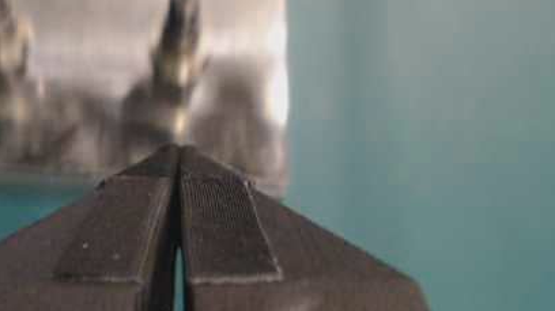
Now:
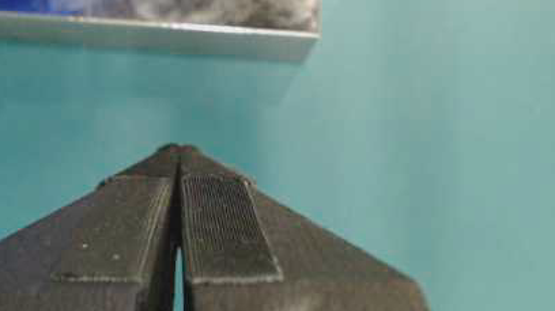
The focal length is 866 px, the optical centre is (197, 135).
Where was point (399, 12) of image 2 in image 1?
[351, 182]
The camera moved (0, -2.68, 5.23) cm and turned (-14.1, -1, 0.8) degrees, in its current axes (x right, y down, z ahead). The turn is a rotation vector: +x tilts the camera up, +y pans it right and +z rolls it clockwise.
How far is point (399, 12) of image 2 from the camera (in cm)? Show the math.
In image 1: (351, 182)
Lens distortion: small
With the camera's turn undone = (351, 182) rotated by (14.1, 1, -0.8) degrees = (369, -36)
Parallax in y = -36 - 12 = -48 px
Pixels from centre = -36 - 135 = -171 px
Depth = (focal length * move down - pixels from centre * move ahead) / parallax = (866 * (-2.68) - (-171) * 5.23) / (-48) = (-2320.88 - (-894.33)) / (-48) = -1426.55 / (-48) = 29.7 cm
